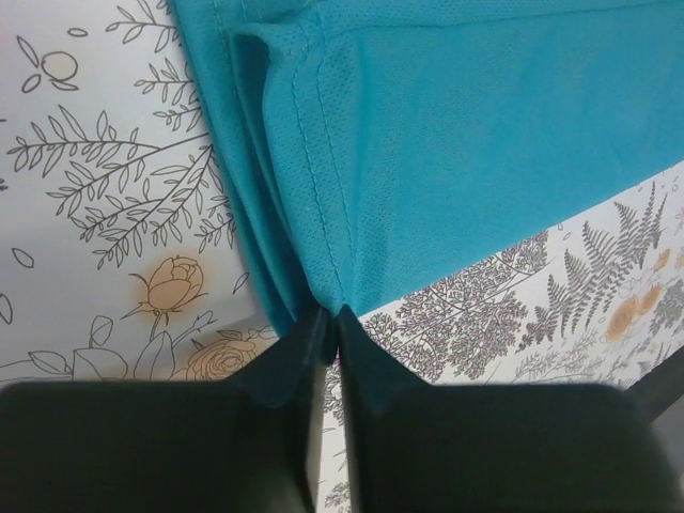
Estimate how much forward motion is left before the fingertips come level with the teal cloth at x=400, y=138.
(1) 0.5 inches (2) 1.0 inches (3) 0.3 inches (4) 1.8 inches
4
How far must the arm move sideways so the gripper is aligned with the teal cloth at x=400, y=138?
(1) 1.0 inches to the right (2) 1.0 inches to the left
1
